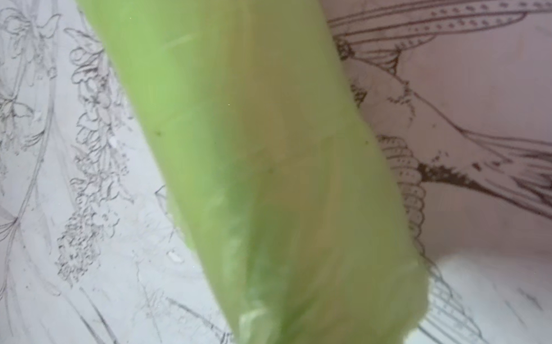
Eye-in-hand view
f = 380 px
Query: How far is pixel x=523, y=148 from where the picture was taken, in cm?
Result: Estimated at 8.5 cm.
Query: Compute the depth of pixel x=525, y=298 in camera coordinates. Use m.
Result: Looks like 0.098 m.
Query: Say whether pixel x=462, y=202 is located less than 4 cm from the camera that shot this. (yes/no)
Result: no
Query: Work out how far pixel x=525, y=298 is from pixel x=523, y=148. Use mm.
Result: It comes to 39 mm.
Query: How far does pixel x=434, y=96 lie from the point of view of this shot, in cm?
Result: The camera is 9.3 cm from pixel x=434, y=96.
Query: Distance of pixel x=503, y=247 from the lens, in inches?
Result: 3.8 in.
